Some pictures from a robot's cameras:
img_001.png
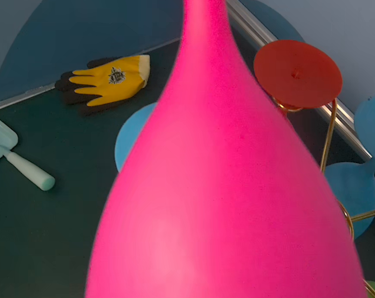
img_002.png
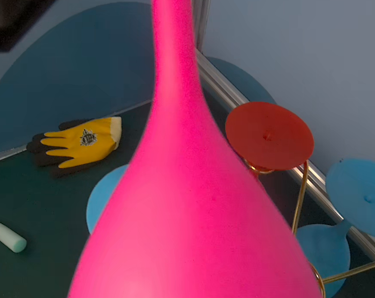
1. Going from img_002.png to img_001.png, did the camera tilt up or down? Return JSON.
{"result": "down"}
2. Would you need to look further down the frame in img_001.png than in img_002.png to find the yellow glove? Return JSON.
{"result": "no"}
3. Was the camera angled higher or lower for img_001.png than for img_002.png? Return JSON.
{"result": "lower"}
